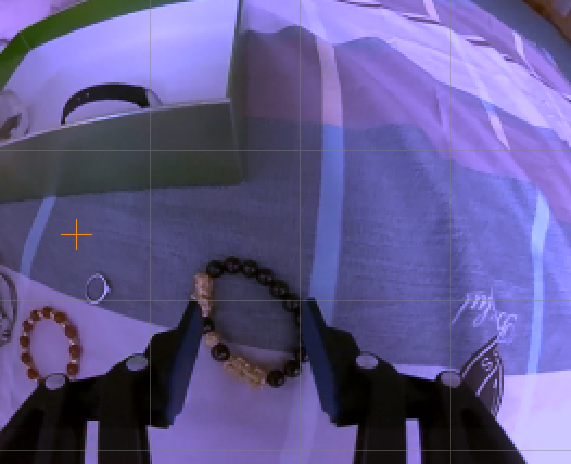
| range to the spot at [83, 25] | 0.196 m. |
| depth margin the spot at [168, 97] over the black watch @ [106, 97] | 0.057 m. |
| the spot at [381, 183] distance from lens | 0.185 m. |
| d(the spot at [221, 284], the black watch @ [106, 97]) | 0.141 m. |
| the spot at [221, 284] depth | 0.158 m. |
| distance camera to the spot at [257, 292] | 0.157 m. |
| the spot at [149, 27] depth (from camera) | 0.225 m. |
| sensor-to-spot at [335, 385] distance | 0.071 m. |
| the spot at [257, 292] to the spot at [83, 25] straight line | 0.328 m. |
